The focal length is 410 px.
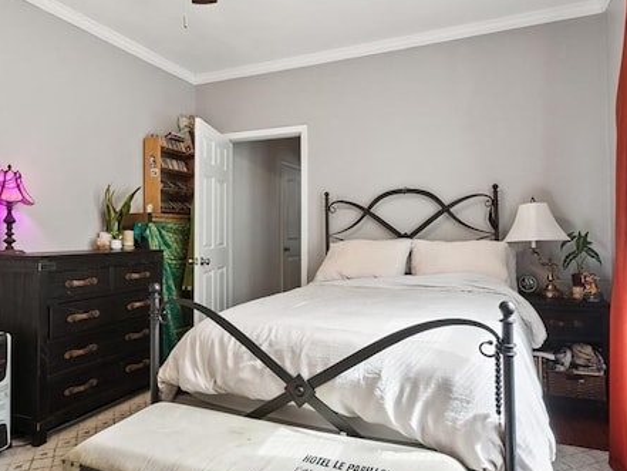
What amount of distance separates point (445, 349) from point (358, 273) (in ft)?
5.73

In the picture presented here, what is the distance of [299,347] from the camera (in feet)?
4.98

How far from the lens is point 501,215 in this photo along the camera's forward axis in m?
3.19

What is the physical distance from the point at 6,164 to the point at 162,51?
1.74 m

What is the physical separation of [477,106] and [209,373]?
2.88 m

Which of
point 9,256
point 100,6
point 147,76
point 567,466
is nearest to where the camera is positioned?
point 567,466

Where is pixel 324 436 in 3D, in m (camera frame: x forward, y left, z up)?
(1.28, -0.04, -0.63)

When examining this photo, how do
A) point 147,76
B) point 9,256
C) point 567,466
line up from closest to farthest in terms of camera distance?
point 567,466, point 9,256, point 147,76

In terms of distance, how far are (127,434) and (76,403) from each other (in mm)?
1512

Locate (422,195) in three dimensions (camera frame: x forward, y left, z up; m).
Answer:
(3.44, -0.92, 0.33)

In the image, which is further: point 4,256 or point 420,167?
point 420,167

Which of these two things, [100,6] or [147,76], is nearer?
[100,6]

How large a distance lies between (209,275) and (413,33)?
2714mm

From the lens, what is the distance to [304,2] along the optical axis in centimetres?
296

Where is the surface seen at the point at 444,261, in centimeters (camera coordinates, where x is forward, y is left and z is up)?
(293, -94, -19)

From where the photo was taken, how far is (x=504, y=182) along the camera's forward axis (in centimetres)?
320

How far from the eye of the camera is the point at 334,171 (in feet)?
12.3

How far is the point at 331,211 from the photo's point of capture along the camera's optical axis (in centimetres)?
375

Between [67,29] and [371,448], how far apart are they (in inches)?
136

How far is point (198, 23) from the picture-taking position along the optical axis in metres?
3.26

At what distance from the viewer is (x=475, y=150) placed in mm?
3300

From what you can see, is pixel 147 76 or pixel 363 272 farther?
pixel 147 76

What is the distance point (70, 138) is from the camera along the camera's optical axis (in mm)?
3059
